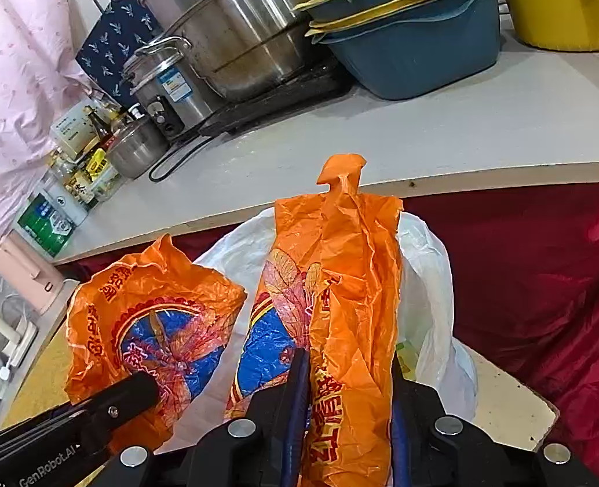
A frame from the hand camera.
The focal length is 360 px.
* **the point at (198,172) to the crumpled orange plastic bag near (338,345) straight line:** 0.506 meters
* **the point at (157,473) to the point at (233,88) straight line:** 0.559 meters
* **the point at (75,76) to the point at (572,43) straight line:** 1.497 meters
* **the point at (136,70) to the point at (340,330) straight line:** 0.835 meters
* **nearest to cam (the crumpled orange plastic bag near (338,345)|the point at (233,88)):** The crumpled orange plastic bag near (338,345)
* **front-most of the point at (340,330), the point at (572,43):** The point at (340,330)
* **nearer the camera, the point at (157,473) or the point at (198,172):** The point at (157,473)
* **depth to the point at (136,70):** 0.701 meters
